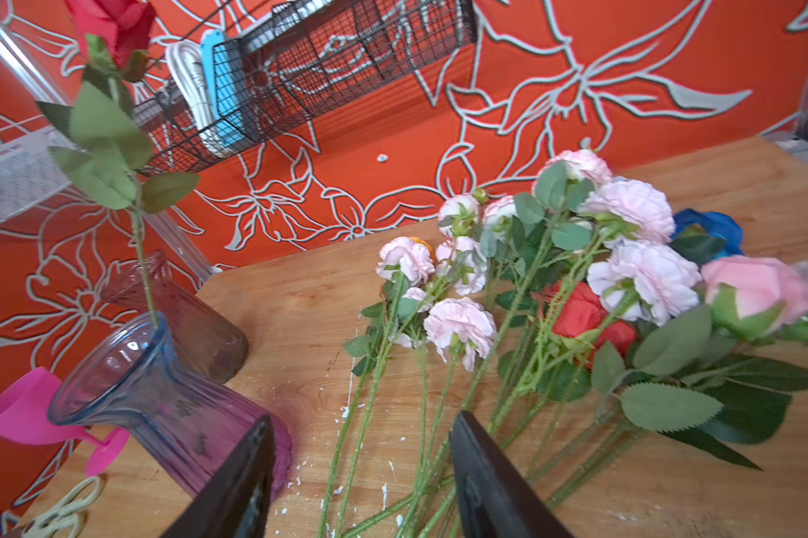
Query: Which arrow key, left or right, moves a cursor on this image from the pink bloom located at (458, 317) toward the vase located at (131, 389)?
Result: Left.
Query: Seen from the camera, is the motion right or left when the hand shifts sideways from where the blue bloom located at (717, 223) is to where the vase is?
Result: Left.
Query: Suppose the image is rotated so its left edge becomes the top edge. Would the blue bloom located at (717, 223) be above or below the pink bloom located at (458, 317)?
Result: Below.
